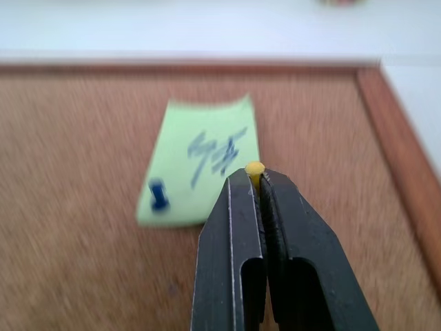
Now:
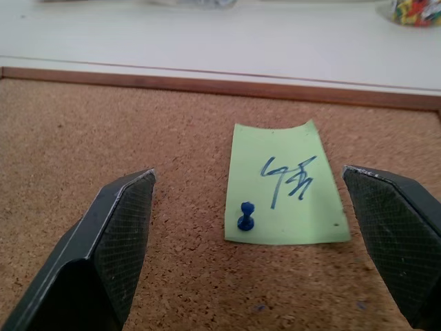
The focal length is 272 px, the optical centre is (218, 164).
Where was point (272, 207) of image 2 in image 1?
[192, 185]
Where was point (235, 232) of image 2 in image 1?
[147, 216]
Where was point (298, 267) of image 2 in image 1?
hidden
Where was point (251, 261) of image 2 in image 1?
[164, 244]
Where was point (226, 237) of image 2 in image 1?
[138, 222]
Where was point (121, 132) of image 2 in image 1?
[30, 121]
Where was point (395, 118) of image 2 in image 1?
[319, 88]
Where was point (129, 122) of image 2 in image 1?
[41, 110]
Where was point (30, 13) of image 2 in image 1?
out of view
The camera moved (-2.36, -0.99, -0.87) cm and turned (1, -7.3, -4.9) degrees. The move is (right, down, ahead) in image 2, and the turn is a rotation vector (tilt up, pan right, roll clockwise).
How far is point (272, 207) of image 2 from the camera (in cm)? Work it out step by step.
Match in image 1: (192, 185)
Lens distortion: small
With the camera's turn undone = (192, 185) rotated by (-1, 7.3, 4.9) degrees = (225, 189)
Parallax in x = 225 − 272 = -47 px
Pixels from centre = 225 − 218 = 7 px
Depth = (focal length × move right − pixels from centre × move ahead) ÷ parallax = (272 × (-2.36) − 7 × (-0.87)) ÷ (-47) = (-641.92 − (-6.09)) ÷ (-47) = -635.83 ÷ (-47) = 13.5 cm
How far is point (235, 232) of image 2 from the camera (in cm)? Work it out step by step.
Match in image 1: (147, 216)
Lens distortion: small
With the camera's turn undone = (147, 216) rotated by (-1, 7.3, 4.9) degrees = (179, 215)
Parallax in x = 179 − 235 = -56 px
Pixels from centre = 179 − 218 = -39 px
Depth = (focal length × move right − pixels from centre × move ahead) ÷ parallax = (272 × (-2.36) − (-39) × (-0.87)) ÷ (-56) = (-641.92 − 33.93) ÷ (-56) = -675.85 ÷ (-56) = 12.1 cm
